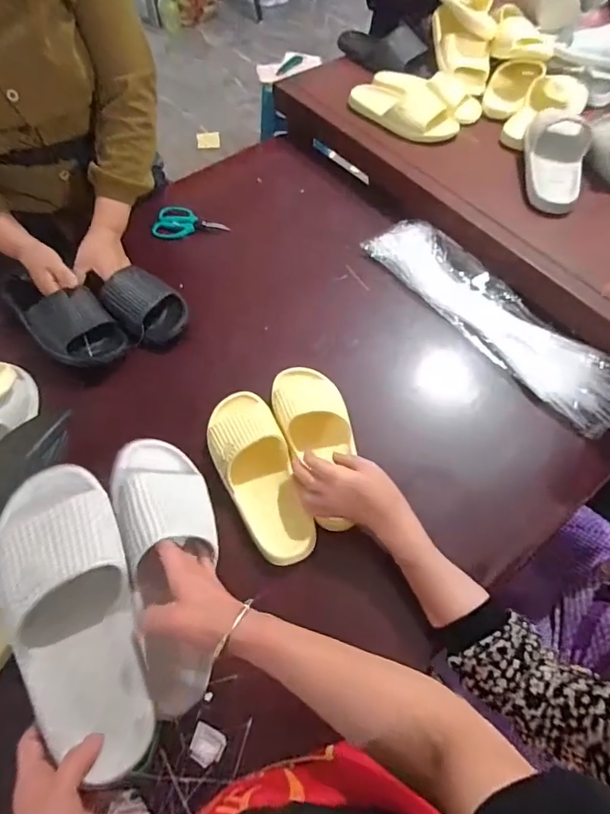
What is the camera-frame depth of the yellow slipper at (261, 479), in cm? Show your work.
Opposite edges: (223, 399), (302, 561)
Actual size across the view: about 24.2 cm
Size in pixels = sqrt((302 - 223)^2 + (561 - 399)^2) = 180 px
Focal length: about 480 px
Distance from the camera = focal length * actual size / size in pixels = 480 * 24.2 / 180 = 64.5 cm
